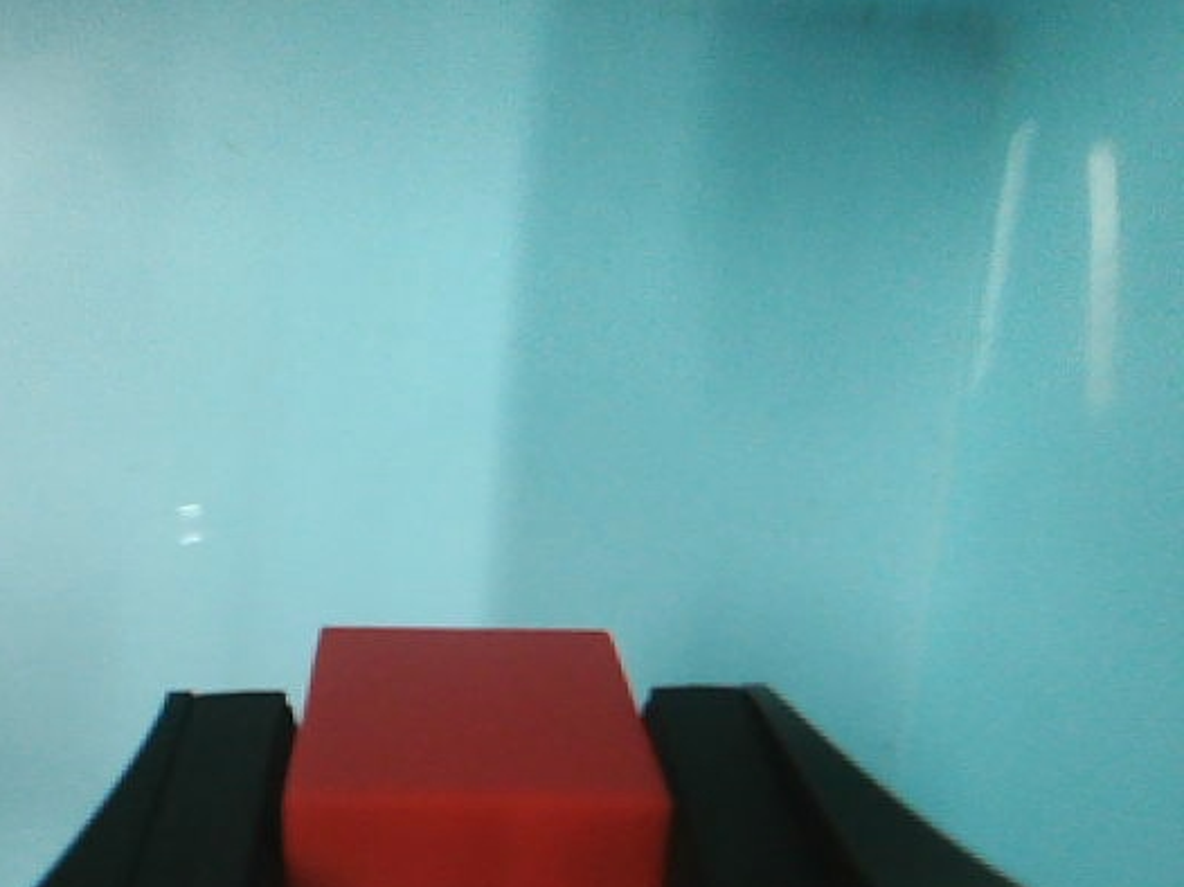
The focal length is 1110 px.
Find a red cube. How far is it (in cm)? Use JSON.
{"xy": [476, 800], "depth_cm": 9.1}
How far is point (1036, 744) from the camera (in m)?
0.20
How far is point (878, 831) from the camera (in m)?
0.09
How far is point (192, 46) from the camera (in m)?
0.21
